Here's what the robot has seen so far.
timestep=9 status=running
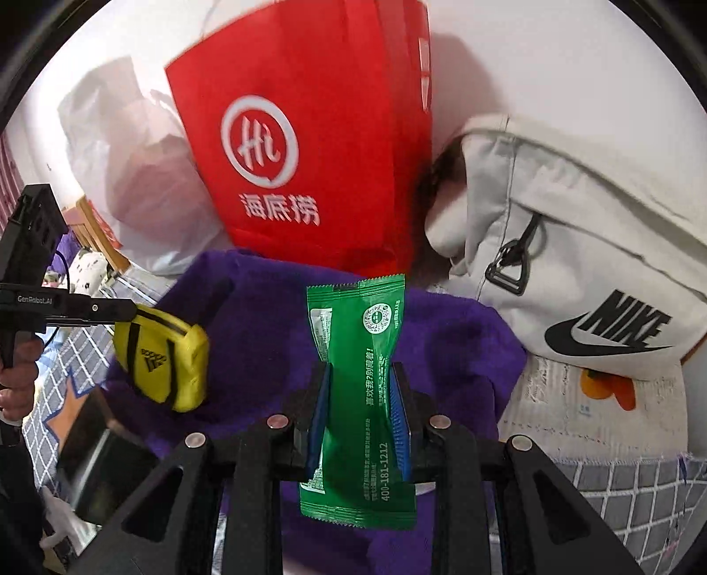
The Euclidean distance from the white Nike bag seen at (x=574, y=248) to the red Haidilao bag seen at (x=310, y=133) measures 19.9 centimeters.
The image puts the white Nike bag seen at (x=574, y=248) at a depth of 13.7 centimeters.
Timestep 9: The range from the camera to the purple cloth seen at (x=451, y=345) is 20.1 centimeters.
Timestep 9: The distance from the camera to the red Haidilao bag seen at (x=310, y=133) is 16.5 centimeters.
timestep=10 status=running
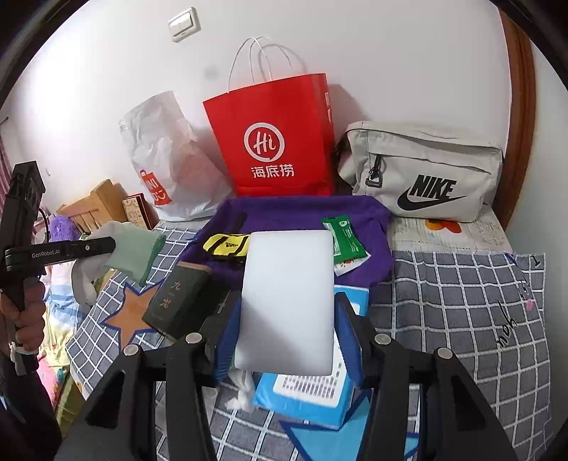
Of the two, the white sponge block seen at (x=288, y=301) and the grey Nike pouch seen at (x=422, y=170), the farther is the grey Nike pouch.
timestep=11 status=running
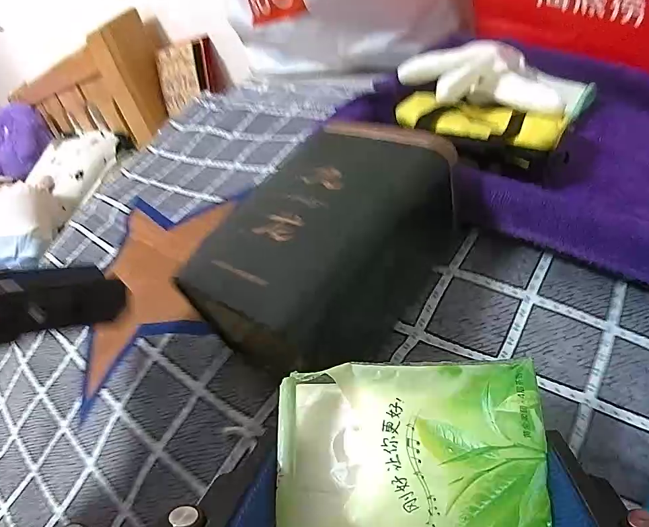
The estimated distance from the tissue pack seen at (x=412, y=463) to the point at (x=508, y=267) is 13.8 centimeters.
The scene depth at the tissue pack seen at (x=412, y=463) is 8.8 centimeters.
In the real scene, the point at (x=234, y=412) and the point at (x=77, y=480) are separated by 11.7 centimeters, point to point.
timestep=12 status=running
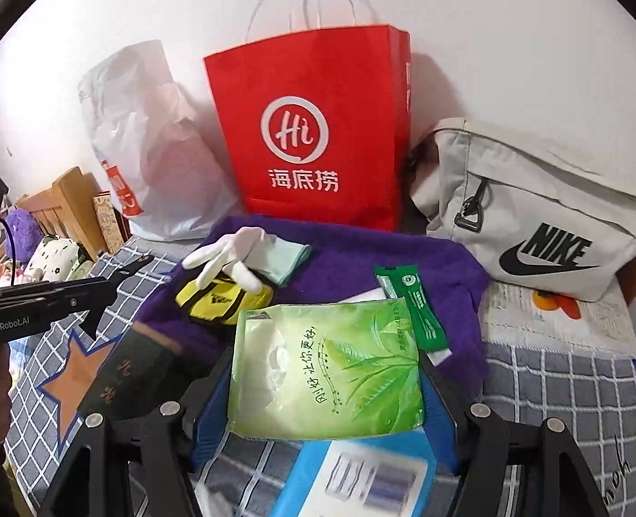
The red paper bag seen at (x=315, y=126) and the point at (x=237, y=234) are 15.8 centimeters apart.
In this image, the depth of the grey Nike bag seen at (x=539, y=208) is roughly 22.8 centimeters.
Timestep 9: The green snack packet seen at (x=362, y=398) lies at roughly 11.2 centimeters from the camera.
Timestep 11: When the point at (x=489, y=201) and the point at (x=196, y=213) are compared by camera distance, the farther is the point at (x=196, y=213).
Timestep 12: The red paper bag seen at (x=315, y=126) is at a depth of 28.7 centimeters.
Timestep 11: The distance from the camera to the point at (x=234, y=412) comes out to 18.8 centimeters.
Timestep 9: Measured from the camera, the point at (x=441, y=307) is 21.2 centimeters away.
